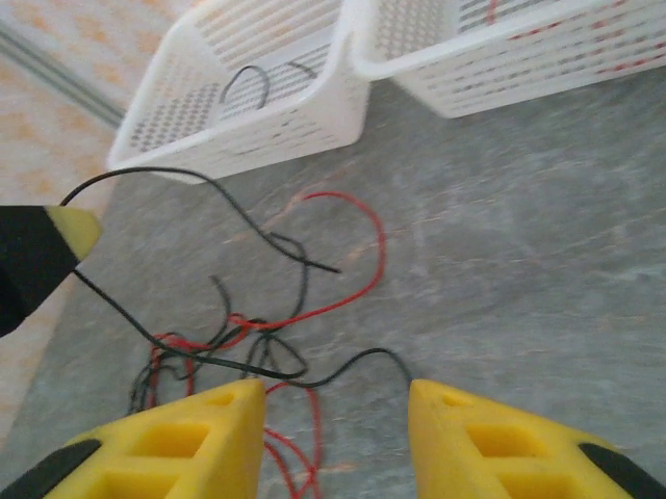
The point at (318, 336) lies at roughly 34.7 centimeters from the camera.
Looking through the camera, the point at (342, 161) is about 42.1 centimeters away.
The point at (344, 304) lies at roughly 34.6 centimeters from the camera.
As the crow flies, the point at (344, 304) to the point at (393, 434) is 11.0 centimeters.
Relative to the camera, the point at (648, 253) sits at a depth of 24.0 centimeters.
Of the point at (461, 58) and the point at (227, 41), the one nearer the lens is the point at (461, 58).
